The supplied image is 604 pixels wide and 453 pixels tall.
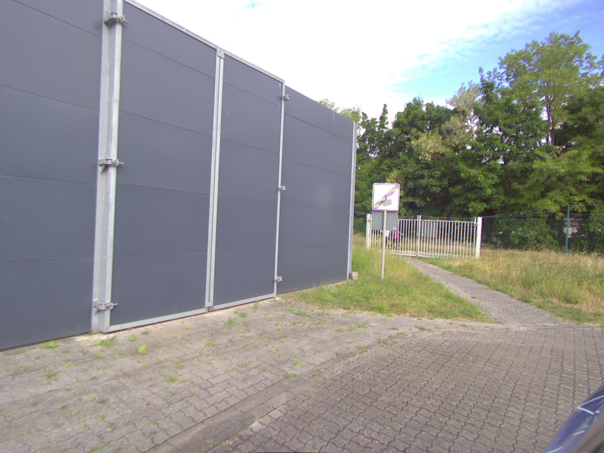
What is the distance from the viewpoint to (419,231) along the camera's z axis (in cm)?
1834

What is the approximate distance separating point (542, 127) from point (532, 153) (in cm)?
200

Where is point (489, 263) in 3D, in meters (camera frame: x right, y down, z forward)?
(6.20, 1.18, 12.67)

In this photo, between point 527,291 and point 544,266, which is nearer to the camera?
point 527,291

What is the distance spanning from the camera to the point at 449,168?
28847 mm

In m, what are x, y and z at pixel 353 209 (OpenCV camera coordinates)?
(1.24, -0.40, 9.15)

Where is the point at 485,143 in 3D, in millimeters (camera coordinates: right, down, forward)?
(11914, -5206, 24823)

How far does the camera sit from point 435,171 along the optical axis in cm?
2758

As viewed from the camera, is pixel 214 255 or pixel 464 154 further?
pixel 464 154

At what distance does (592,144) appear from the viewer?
2212 cm

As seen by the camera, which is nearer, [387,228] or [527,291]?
[527,291]

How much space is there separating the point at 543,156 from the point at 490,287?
61.4ft

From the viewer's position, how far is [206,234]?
207 inches

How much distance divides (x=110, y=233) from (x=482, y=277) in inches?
429

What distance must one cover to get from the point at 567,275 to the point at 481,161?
19.1 meters

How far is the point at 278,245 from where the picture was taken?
6.82 m

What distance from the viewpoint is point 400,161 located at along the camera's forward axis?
29841 mm

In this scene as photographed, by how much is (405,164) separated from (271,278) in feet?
82.0

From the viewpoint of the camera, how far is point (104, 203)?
4211mm

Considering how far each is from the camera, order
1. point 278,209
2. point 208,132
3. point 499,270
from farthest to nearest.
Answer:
point 499,270 > point 278,209 > point 208,132

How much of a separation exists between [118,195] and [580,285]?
9586 millimetres

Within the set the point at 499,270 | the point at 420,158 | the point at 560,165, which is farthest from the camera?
the point at 420,158

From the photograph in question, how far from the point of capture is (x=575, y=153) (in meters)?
22.3
